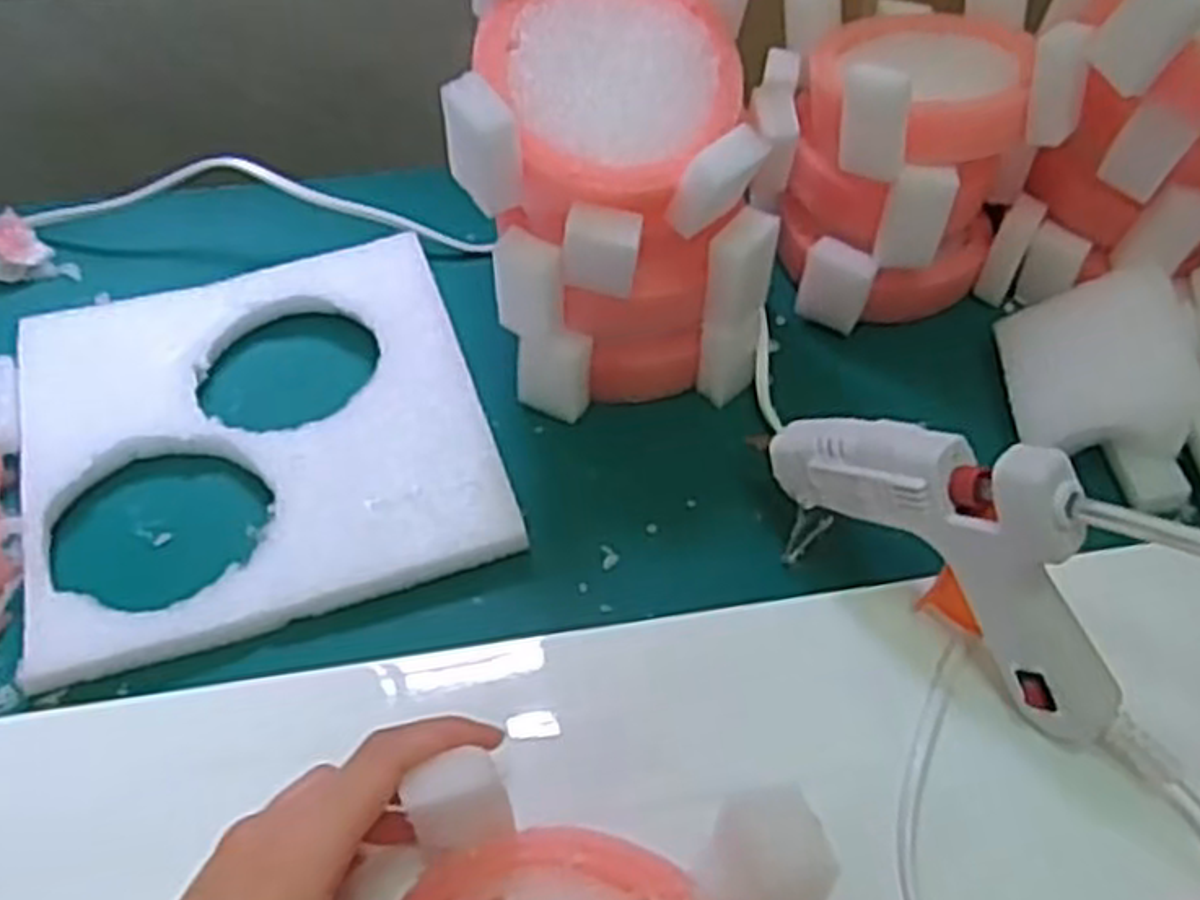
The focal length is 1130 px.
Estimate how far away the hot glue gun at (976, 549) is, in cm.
38.0
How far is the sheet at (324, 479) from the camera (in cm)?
45.8
